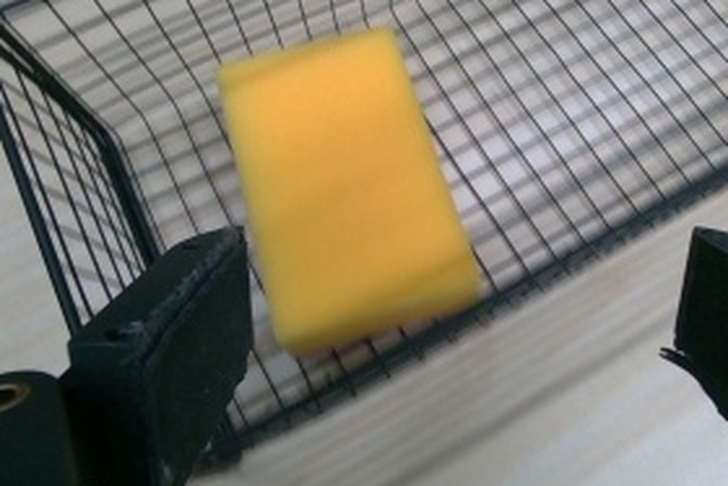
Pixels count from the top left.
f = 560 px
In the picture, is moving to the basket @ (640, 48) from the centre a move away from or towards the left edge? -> away from
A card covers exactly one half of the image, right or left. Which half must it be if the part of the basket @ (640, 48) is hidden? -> right
